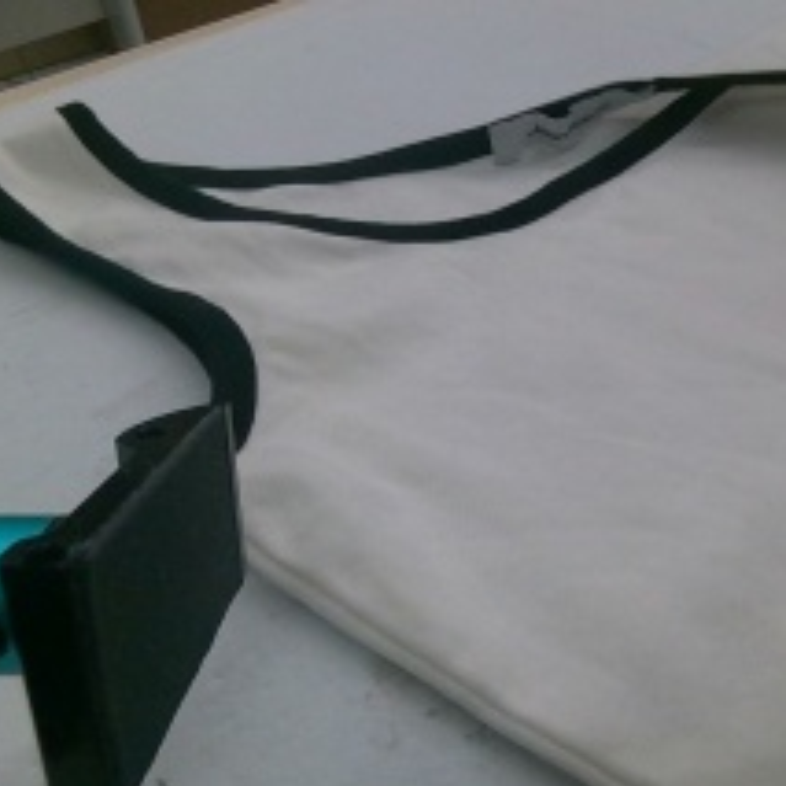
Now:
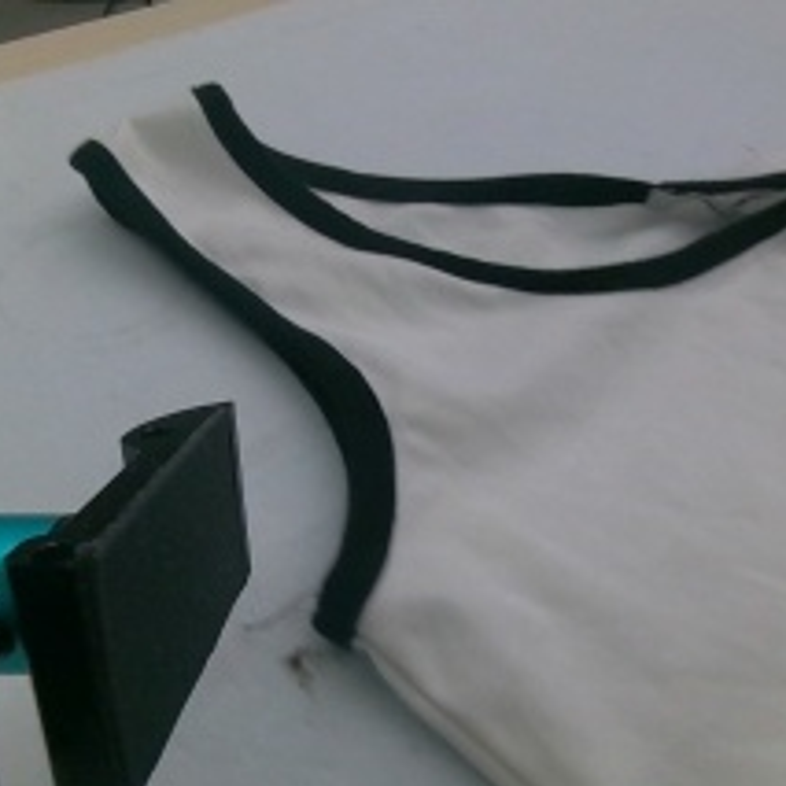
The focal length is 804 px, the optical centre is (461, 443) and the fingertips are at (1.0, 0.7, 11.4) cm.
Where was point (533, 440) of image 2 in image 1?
[397, 354]
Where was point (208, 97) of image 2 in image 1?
[73, 114]
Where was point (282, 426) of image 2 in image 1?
[159, 371]
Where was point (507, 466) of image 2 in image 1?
[370, 377]
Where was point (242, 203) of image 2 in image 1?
[114, 203]
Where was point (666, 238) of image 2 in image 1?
[518, 185]
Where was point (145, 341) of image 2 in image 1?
[34, 321]
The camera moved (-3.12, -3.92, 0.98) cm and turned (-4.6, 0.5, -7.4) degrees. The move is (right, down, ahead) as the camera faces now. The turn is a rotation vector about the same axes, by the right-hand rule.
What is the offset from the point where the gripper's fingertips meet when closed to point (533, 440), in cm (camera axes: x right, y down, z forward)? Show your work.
Same point in image 1: (397, 354)
Lens distortion: small
Without the rotation = (397, 354) rotated by (4.6, -0.5, 7.4) degrees = (405, 280)
Shift in y = 280 − 440 = -160 px
Pixels from centre = 280 − 443 = -163 px
Depth = (focal length × move down − pixels from centre × move ahead) / shift = (804 × (-3.92) − (-163) × 0.98) / (-160) = (-3151.68 − (-159.74)) / (-160) = -2991.94 / (-160) = 18.7 cm
Right of the camera = (x − centre x) × depth / focal length = (533 − 461) × 18.7 / 804 = 1.7 cm
Down from the camera = (y − centre y) × depth / focal length = (440 − 443) × 18.7 / 804 = -0.1 cm
Offset = (right, down, depth) − fingertips = (1.7, -0.1, 18.7) − (1.0, 0.7, 11.4) = (0.7, -0.8, 7.3) cm
If I closed now, would that point be between the fingertips? no
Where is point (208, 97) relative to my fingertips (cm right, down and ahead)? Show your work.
Same point in image 1: (73, 114)
Lens distortion: small
Without the rotation = (73, 114) rotated by (4.6, -0.5, 7.4) degrees = (101, -16)
Shift in y = -16 − 97 = -113 px
Pixels from centre = -16 − 443 = -459 px
Depth = (focal length × move down − pixels from centre × move ahead) / shift = (804 × (-3.92) − (-459) × 0.98) / (-113) = (-3151.68 − (-449.82)) / (-113) = -2701.86 / (-113) = 23.9 cm
Right of the camera = (x − centre x) × depth / focal length = (208 − 461) × 23.9 / 804 = -7.5 cm
Down from the camera = (y − centre y) × depth / focal length = (97 − 443) × 23.9 / 804 = -10.3 cm
Offset = (right, down, depth) − fingertips = (-7.5, -10.3, 23.9) − (1.0, 0.7, 11.4) = (-8.5, -11.0, 12.5) cm
If I closed now, would that point be between the fingertips? no
